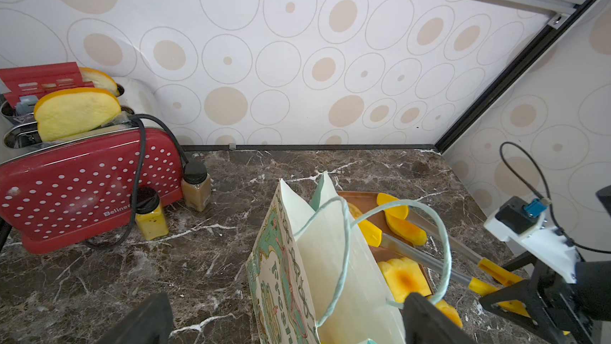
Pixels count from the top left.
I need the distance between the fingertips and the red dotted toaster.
The red dotted toaster is 0.400 metres away.
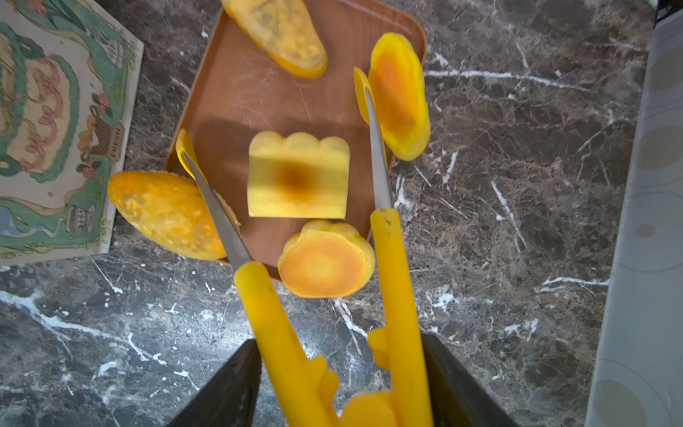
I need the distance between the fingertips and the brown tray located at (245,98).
The brown tray is 0.256 metres away.
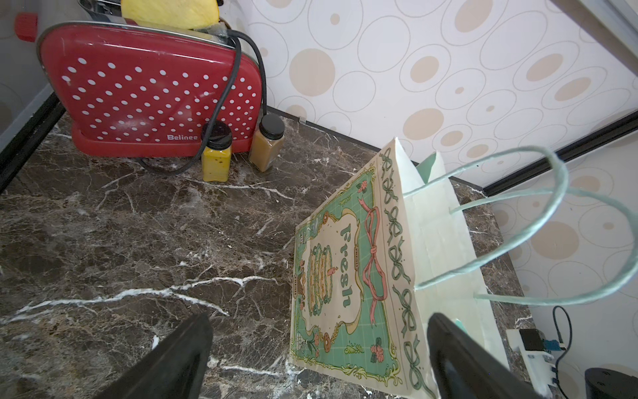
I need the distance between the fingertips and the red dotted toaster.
The red dotted toaster is 0.332 metres away.
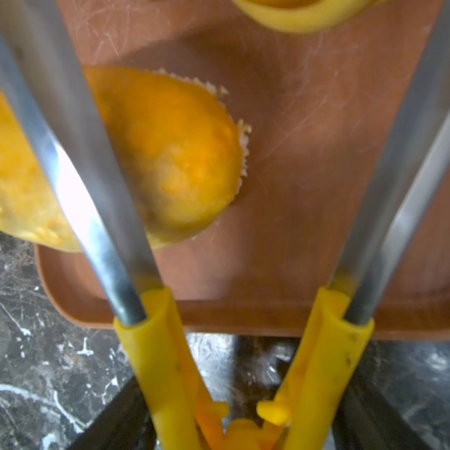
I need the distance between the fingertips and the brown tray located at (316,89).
The brown tray is 0.102 metres away.
